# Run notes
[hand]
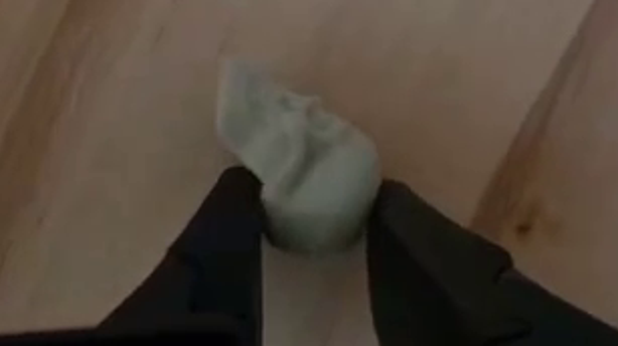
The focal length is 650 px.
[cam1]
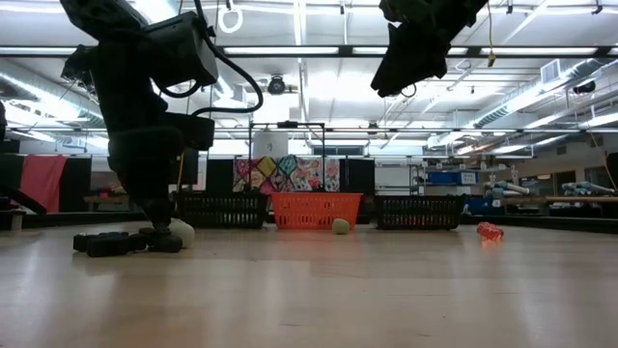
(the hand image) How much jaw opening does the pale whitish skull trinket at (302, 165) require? About 1.7 centimeters.
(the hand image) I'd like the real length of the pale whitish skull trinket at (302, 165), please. About 3.3 centimeters.
